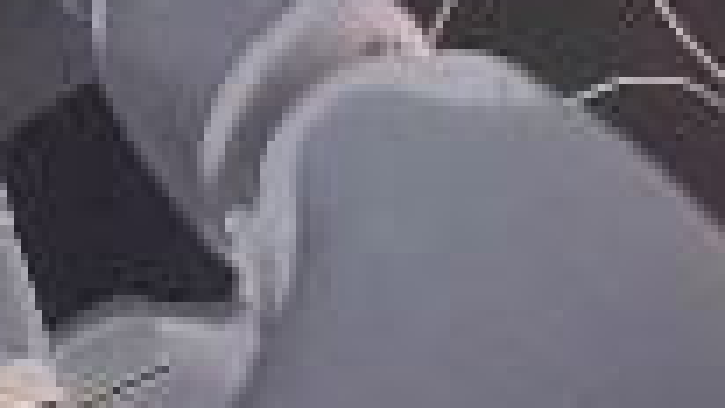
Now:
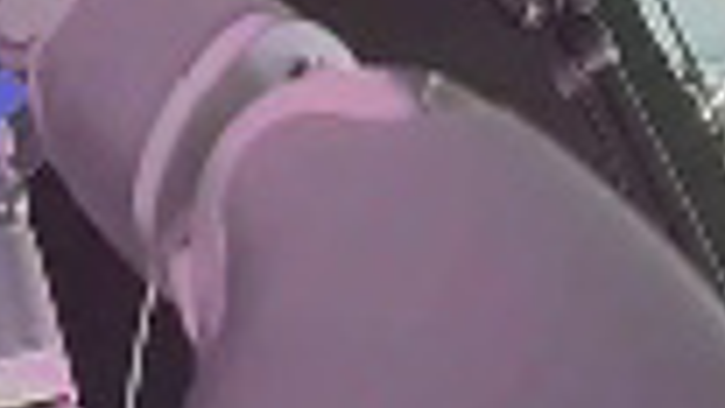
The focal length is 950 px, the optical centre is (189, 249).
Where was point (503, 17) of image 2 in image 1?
out of view
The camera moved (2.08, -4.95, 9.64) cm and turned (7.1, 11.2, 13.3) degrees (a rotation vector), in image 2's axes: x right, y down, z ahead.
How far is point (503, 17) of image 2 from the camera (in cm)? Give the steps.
In image 1: out of view, so can't triangulate
Depth ~ 68.3 cm
